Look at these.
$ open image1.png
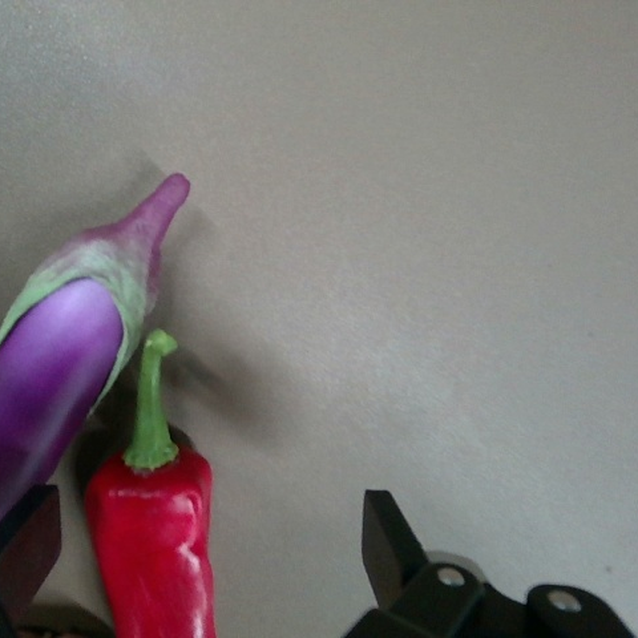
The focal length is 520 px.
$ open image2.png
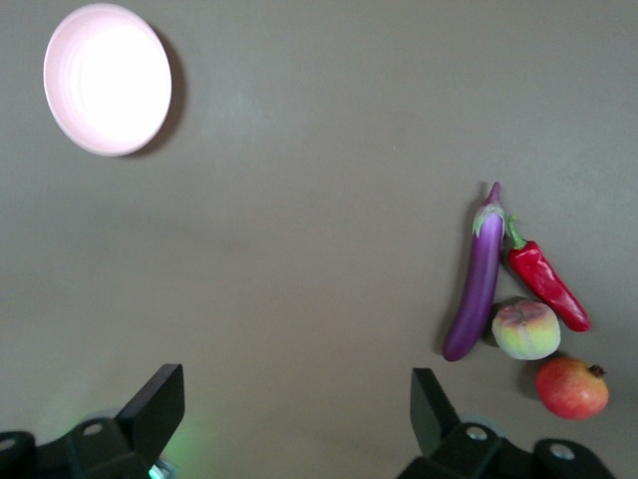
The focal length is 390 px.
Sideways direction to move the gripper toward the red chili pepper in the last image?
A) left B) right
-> B) right
